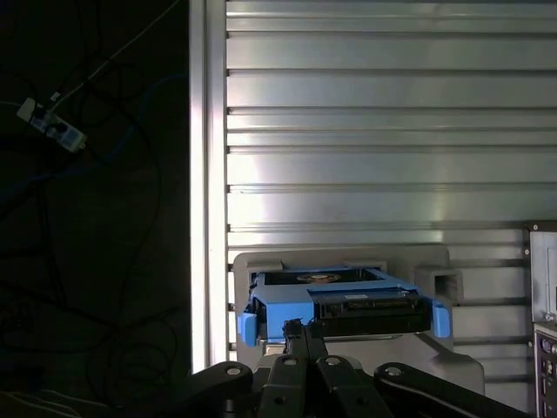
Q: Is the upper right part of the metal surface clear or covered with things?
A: It is clear, with nothing lying on it.
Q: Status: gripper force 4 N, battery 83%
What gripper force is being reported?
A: 4 N
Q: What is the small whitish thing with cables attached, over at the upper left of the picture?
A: Looks like a power strip
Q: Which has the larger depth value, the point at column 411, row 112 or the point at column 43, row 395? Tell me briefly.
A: The more distant is the point at column 43, row 395.
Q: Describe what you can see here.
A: A black and blue device sits in a grey holder on a ribbed silver metal surface, with a black gripper in front of it and loose cables in the dark area to the left.
